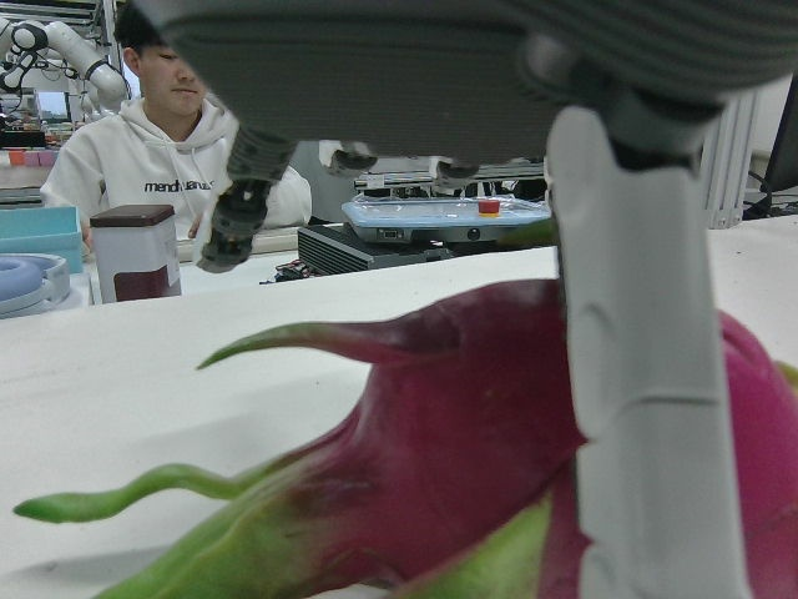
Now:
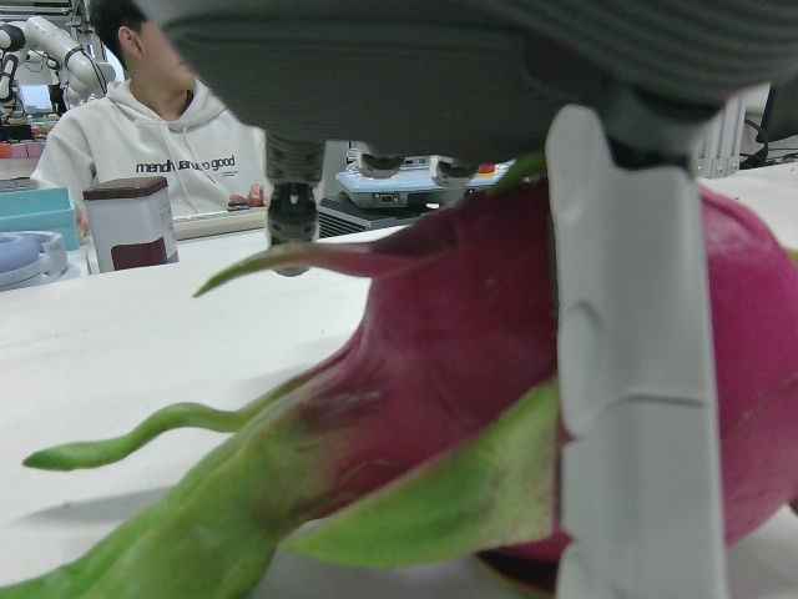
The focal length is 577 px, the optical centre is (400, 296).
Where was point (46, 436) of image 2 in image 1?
[36, 484]
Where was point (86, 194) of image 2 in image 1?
[93, 220]
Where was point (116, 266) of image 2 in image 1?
[118, 294]
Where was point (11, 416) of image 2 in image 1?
[3, 460]
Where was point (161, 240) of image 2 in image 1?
[164, 268]
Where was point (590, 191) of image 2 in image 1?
moved
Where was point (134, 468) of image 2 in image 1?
[120, 526]
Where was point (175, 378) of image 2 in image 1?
[168, 426]
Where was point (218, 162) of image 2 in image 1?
hidden
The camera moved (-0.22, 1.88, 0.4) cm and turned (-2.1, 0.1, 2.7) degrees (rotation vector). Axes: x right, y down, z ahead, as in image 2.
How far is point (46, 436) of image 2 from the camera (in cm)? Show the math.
In image 1: (36, 484)
Lens distortion: small
With the camera's turn undone = (36, 484) rotated by (2.1, -0.1, -2.7) degrees = (48, 478)
Parallax in y = 478 - 436 = 42 px
Pixels from centre = 478 - 296 = 182 px
Depth = (focal length · move down - pixels from centre · move ahead) / parallax = (577 · 1.88 - 182 · 0.4) / 42 = (1084.76 - 72.8) / 42 = 1011.96 / 42 = 24.1 cm
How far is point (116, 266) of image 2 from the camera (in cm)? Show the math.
In image 1: (118, 294)
Lens distortion: small
With the camera's turn undone = (118, 294) rotated by (2.1, -0.1, -2.7) degrees = (116, 286)
Parallax in y = 286 - 266 = 20 px
Pixels from centre = 286 - 296 = -10 px
Depth = (focal length · move down - pixels from centre · move ahead) / parallax = (577 · 1.88 - (-10) · 0.4) / 20 = (1084.76 - (-4)) / 20 = 1088.76 / 20 = 54.4 cm
